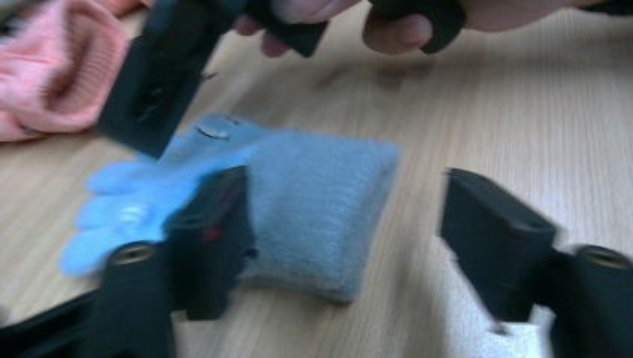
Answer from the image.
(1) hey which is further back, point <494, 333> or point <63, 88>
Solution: point <63, 88>
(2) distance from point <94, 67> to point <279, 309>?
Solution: ~18.7 centimetres
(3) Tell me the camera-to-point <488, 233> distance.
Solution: ~7.4 centimetres
